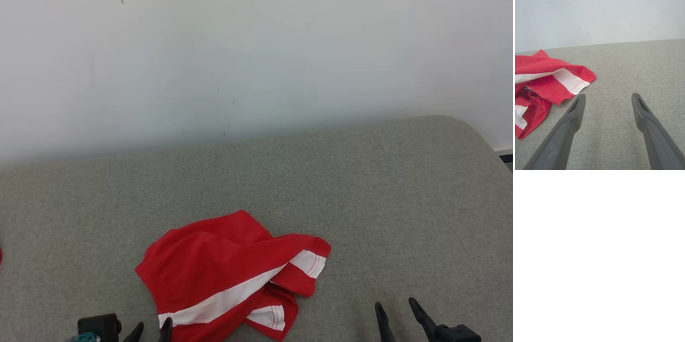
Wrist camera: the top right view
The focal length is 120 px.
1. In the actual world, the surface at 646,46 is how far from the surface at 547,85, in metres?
0.323 metres
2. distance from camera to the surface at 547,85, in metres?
0.218 metres
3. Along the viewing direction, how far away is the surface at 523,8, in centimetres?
58.4 centimetres
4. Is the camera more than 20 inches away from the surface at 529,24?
yes
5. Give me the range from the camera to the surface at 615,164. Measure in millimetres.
138 millimetres
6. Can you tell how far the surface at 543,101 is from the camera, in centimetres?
20.5 centimetres
